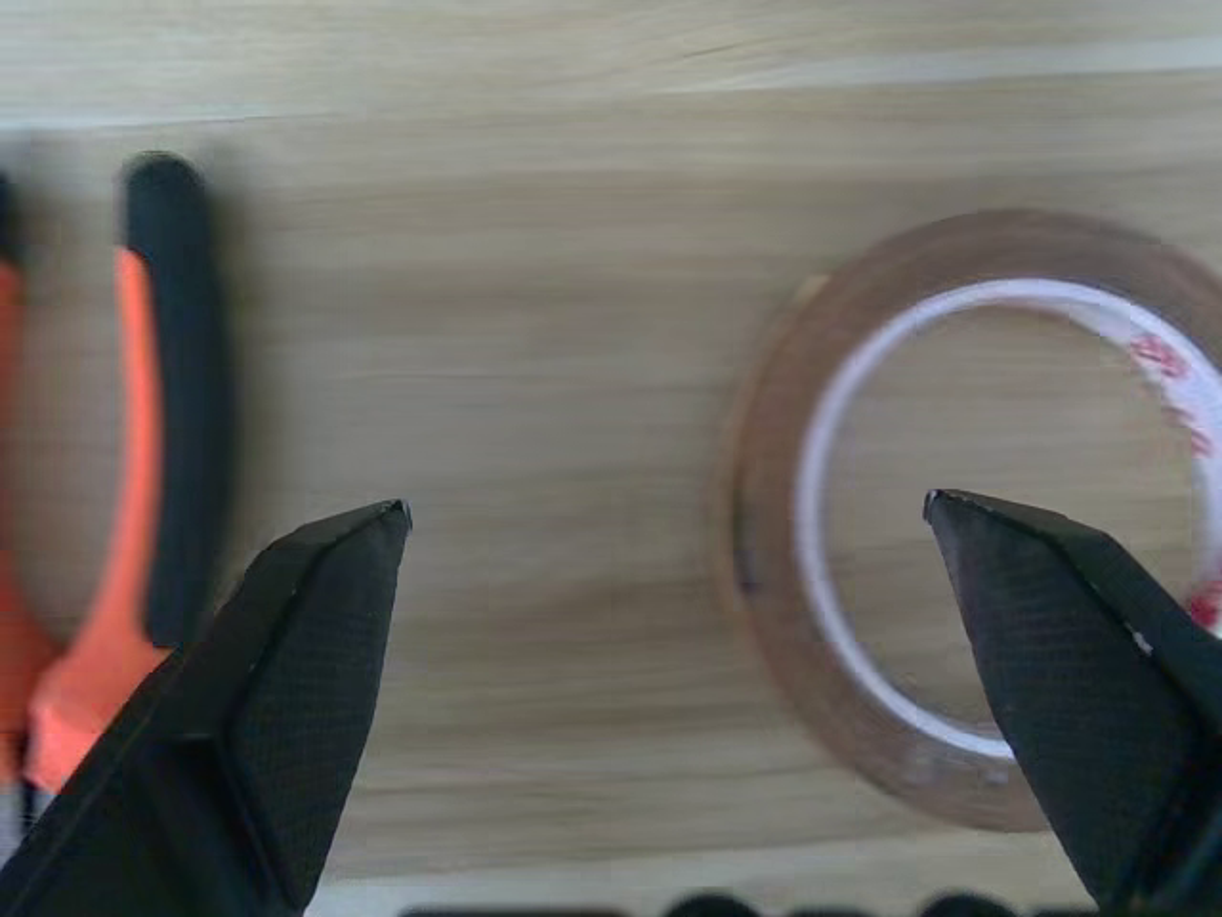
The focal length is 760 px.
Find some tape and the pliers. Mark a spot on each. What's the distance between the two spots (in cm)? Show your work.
Tape: at (1110, 277), depth ≈ 14.8 cm
Pliers: at (62, 692), depth ≈ 12.1 cm
Gap in the image plane ≈ 20.3 cm
Depth gap = 14.8 − 12.1 = 2.7 cm
Straight-line distance = √(gap in the image plane² + depth gap²) = √(20.3² + 2.7²) = 20.5 cm
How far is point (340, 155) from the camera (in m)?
0.14
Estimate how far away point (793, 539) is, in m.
0.14
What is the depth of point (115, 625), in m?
0.12
